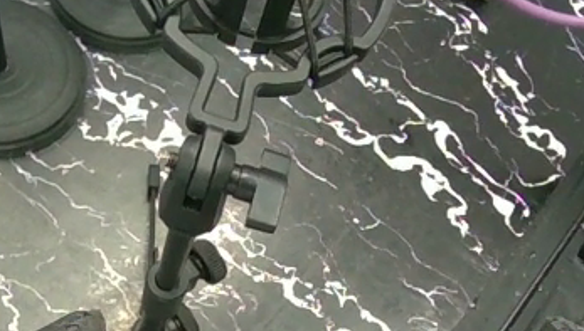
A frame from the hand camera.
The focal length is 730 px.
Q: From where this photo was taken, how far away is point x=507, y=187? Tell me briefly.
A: About 22.5 in.
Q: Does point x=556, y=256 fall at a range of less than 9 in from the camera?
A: no
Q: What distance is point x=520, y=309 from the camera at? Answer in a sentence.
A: Point x=520, y=309 sits about 20.8 in away.
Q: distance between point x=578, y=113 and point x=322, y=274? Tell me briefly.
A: Just about 11.1 in.
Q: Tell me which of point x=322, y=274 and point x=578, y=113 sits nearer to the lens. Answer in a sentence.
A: The nearer one is point x=322, y=274.
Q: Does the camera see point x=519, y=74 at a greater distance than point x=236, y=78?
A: yes
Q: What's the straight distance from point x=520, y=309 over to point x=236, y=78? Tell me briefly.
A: 14.8 in
